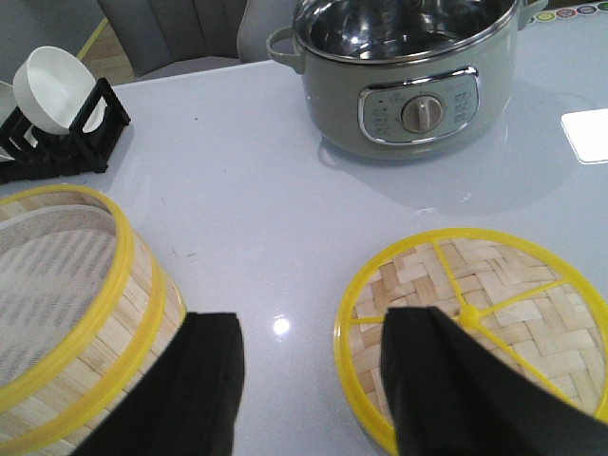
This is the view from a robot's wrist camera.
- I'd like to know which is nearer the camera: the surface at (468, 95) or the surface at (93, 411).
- The surface at (93, 411) is in front.
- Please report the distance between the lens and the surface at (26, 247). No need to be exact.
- The depth is 0.45 m.
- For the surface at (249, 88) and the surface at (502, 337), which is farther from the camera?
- The farther one is the surface at (249, 88).
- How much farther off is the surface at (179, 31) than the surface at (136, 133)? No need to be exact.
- The surface at (179, 31) is farther by 0.72 m.
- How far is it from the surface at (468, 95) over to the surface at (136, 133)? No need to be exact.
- Close to 0.48 m.
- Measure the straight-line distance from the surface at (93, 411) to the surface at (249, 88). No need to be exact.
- Estimated: 0.51 m.
